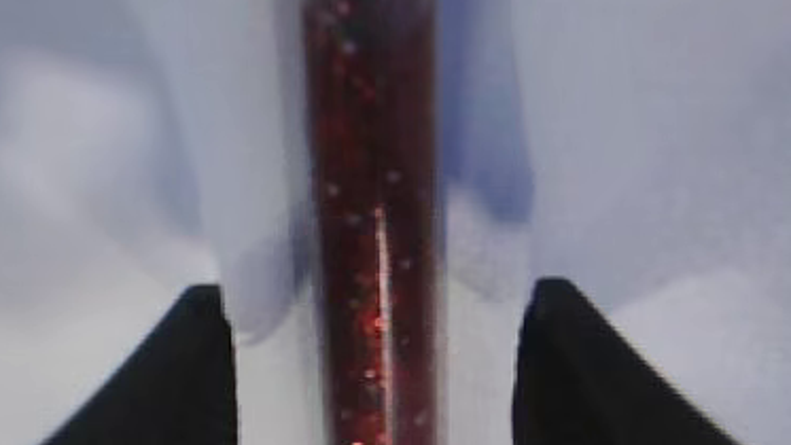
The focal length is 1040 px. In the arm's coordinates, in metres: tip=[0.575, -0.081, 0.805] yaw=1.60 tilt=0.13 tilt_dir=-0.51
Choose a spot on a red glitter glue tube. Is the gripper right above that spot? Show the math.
Red glitter glue tube: pixel (370, 157)
Going straight down, the gripper lands at: (370, 312)
Gap right in the image: about 0.000 m
Gap up in the image: about 0.023 m
Image right, in the arm's axes = (cos(yaw), sin(yaw)) = (cos(1.60), sin(1.60)) = (-0.029, 1.000)
Image up, in the arm's axes = (-sin(yaw), cos(yaw)) = (-1.000, -0.029)
Move = gap right * image right + gap up * image up = 0.000 * (-0.029, 1.000) + 0.023 * (-1.000, -0.029) = (-0.023, -0.001) m
Goal = tip + move = (0.575, -0.081) + (-0.023, -0.001) = (0.552, -0.082) m
Distance to move = sqrt((-0.023)^2 + (-0.001)^2) = 0.023 m
Lined up (within 0.02 m)? 0.023 >= 0.02, so no
